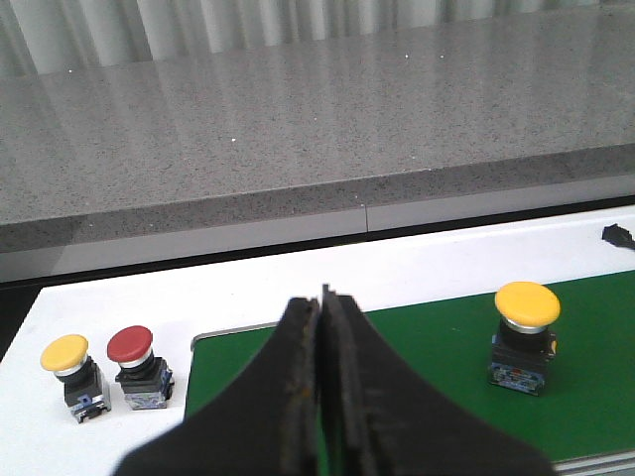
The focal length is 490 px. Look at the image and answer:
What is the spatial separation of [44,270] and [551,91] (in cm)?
73.2

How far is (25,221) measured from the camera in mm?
565

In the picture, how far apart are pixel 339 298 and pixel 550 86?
0.731 m

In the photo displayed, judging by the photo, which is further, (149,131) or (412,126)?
(149,131)

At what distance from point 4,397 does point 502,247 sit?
0.556 metres

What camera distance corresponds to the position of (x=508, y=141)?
1.971ft

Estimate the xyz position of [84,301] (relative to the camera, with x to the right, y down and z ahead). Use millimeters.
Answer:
(-278, 103, 584)

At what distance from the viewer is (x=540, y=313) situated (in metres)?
0.307

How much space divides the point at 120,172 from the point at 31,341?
0.751 feet

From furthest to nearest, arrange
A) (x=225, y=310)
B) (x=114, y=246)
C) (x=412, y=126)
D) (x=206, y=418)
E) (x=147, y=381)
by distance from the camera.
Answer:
(x=412, y=126)
(x=114, y=246)
(x=225, y=310)
(x=147, y=381)
(x=206, y=418)

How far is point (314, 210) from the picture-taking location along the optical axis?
587mm

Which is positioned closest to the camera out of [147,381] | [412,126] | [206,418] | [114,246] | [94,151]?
[206,418]

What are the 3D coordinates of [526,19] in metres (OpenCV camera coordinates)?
(0.448, -0.424, 1.057)

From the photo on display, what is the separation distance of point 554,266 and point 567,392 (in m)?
0.232

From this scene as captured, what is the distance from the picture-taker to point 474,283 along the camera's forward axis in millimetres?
537

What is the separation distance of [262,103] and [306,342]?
746 millimetres

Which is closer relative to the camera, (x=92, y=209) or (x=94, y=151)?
(x=92, y=209)

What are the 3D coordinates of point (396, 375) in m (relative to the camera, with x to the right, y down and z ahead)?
(0.013, 0.026, 0.079)

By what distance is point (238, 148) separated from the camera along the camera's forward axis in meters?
0.669

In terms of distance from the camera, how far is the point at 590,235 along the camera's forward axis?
0.582m

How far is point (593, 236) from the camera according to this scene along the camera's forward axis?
0.580 metres

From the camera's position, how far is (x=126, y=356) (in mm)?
410

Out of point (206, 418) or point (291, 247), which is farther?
point (291, 247)
